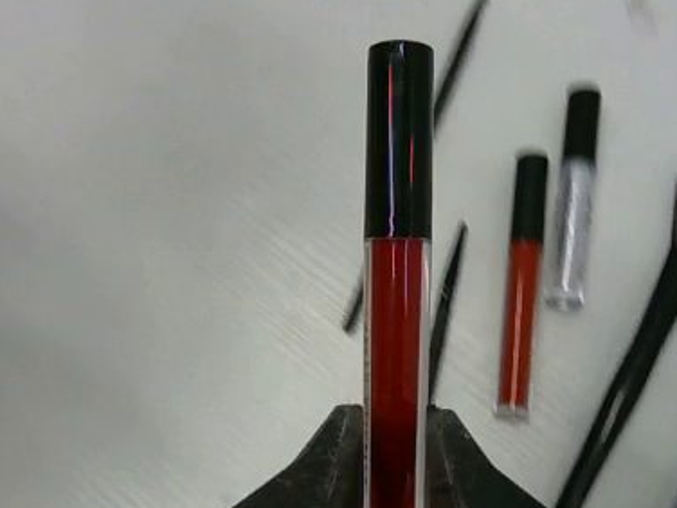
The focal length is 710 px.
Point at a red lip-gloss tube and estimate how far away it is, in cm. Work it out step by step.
Position in the image: (397, 191)
Edge pixels: (366, 302), (429, 302)
Apparent span = 429 - 366 = 63 px
True span ~ 1.3 cm
Distance = focal length * true span / apparent span = 710 * 1.3 / 63 = 14.7 cm
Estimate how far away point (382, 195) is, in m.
0.143
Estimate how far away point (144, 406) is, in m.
0.270
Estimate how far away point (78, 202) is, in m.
0.294
